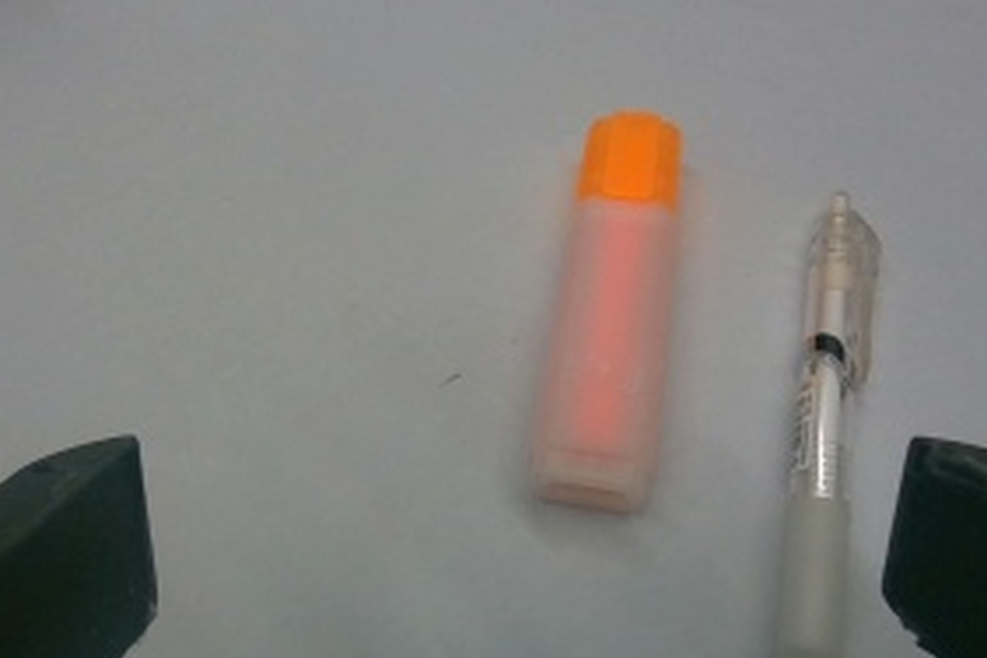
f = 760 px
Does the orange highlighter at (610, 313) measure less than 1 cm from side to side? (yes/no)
No
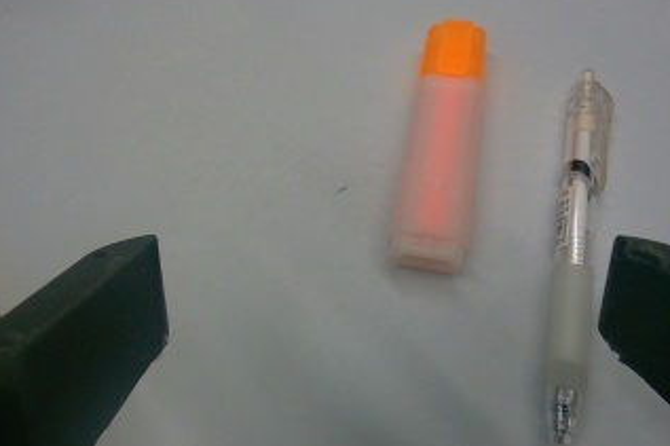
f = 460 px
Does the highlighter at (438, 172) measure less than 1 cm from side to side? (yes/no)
No
